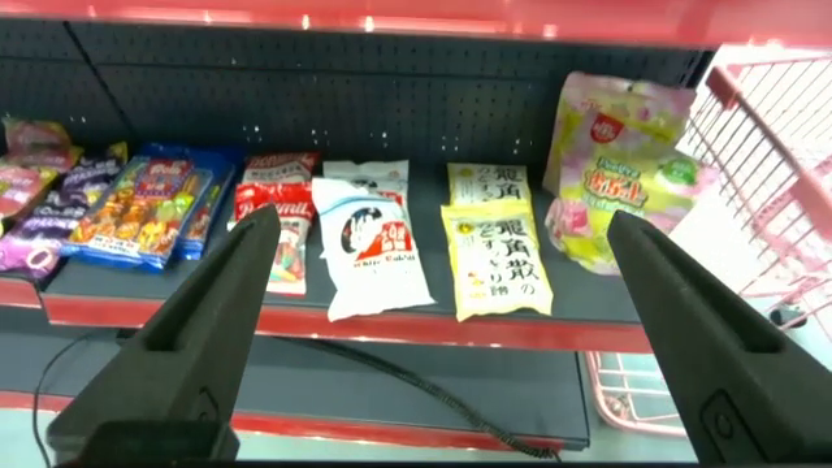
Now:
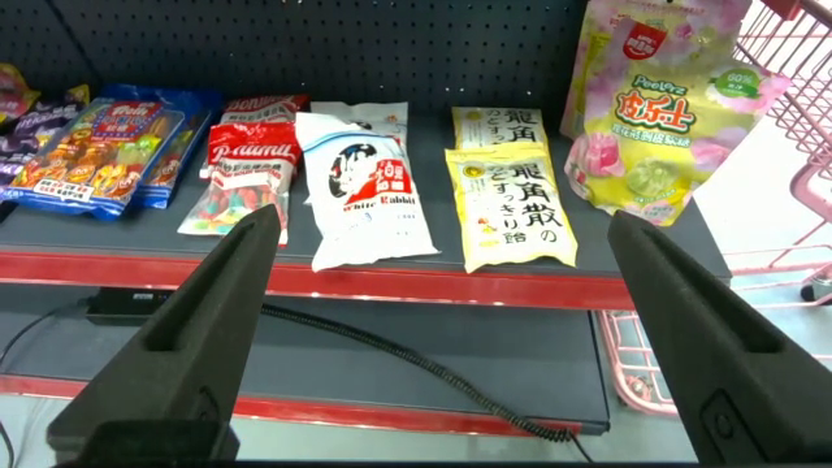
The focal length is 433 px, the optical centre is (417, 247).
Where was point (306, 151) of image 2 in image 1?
[322, 213]
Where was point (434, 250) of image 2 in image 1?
[431, 300]
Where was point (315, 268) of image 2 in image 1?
[330, 318]
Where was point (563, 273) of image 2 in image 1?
[540, 321]
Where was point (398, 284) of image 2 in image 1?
[400, 329]
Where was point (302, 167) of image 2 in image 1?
[317, 223]
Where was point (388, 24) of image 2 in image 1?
[391, 97]
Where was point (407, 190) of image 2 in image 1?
[408, 248]
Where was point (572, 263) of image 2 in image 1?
[549, 312]
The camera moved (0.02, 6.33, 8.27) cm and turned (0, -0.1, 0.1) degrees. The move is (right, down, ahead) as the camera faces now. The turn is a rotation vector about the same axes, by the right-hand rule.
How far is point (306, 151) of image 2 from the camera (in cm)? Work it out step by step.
Match in image 1: (322, 213)
Lens distortion: small
Without the rotation = (322, 213) rotated by (0, 0.1, -0.1) degrees = (323, 213)
Disparity in y = 213 - 151 = 62 px
Pixels from centre = 213 - 247 = -34 px
Depth = (focal length · move down - pixels from centre · move ahead) / disparity = (433 · 6.33 - (-34) · 8.27) / 62 = (2740.89 - (-281.18)) / 62 = 3022.07 / 62 = 48.7 cm
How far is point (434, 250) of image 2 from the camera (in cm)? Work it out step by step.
Match in image 1: (431, 300)
Lens distortion: small
Without the rotation = (431, 300) rotated by (0, 0.1, -0.1) degrees = (432, 300)
Disparity in y = 300 - 250 = 50 px
Pixels from centre = 300 - 247 = 53 px
Depth = (focal length · move down - pixels from centre · move ahead) / disparity = (433 · 6.33 - 53 · 8.27) / 50 = (2740.89 - 438.31) / 50 = 2302.58 / 50 = 46.1 cm
